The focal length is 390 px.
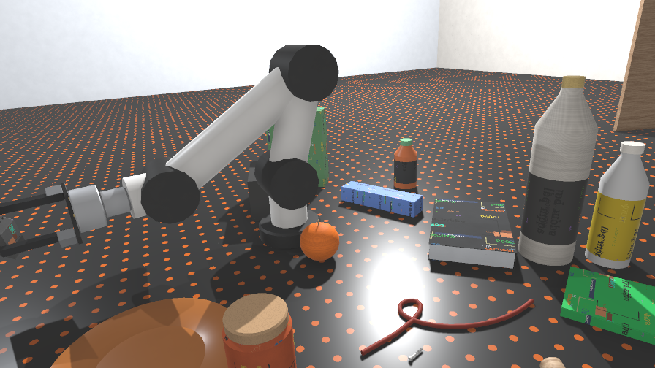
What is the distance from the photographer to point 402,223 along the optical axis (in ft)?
2.784

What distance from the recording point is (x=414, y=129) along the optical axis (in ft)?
5.423

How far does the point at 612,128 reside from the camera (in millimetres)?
1504

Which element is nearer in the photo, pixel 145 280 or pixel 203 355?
pixel 203 355

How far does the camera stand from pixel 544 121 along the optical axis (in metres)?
0.624

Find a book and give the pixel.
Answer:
[471,234]

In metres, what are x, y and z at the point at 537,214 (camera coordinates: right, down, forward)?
(0.354, 0.051, 0.660)

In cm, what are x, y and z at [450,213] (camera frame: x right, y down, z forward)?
(25.4, 6.1, 80.8)

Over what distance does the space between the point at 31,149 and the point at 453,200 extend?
173.6 cm

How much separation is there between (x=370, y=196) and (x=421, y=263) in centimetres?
26.2

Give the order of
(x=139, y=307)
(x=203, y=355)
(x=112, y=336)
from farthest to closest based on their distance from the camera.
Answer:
(x=139, y=307), (x=112, y=336), (x=203, y=355)

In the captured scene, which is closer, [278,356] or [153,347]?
[278,356]

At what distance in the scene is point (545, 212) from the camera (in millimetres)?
648

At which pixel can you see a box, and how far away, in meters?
(382, 198), 0.908 meters

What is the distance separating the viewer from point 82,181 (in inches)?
48.31

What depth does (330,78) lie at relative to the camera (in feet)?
2.302

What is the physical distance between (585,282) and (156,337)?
641 millimetres

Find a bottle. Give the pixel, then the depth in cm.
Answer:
[405, 165], 101.0 cm

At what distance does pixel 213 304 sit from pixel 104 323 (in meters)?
0.153

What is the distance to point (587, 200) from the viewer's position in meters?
0.913
